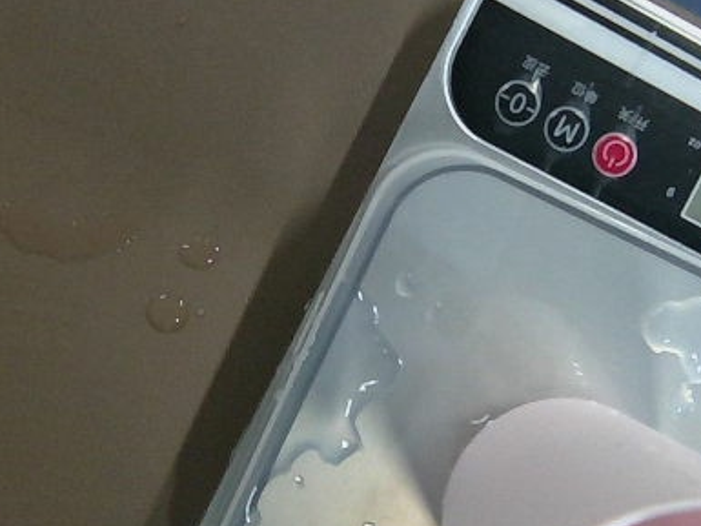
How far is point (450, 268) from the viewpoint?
0.673ft

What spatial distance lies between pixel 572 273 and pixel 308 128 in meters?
0.082

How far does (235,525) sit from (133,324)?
0.206 feet

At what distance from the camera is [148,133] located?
232 millimetres

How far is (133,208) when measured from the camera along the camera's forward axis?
0.235 metres

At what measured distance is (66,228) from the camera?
23.6cm

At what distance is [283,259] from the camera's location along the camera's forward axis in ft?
0.783

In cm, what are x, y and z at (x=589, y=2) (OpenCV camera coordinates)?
(6.1, -6.6, 20.9)

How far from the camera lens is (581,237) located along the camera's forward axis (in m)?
0.204

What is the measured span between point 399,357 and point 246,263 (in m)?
0.056

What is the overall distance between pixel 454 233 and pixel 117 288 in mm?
97

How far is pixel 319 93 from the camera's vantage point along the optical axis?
9.10 inches

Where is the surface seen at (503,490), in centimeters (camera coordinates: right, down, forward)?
(3.2, 4.7, 17.7)

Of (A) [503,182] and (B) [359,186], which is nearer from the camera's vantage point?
(A) [503,182]

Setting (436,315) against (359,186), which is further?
(359,186)

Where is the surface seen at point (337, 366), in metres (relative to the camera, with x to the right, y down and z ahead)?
(-0.003, 0.025, 0.208)

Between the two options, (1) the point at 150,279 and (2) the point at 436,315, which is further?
(1) the point at 150,279

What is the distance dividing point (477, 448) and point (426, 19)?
114 millimetres

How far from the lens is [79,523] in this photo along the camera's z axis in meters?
0.250

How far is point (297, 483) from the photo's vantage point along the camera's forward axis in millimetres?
213

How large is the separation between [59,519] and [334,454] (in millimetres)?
90
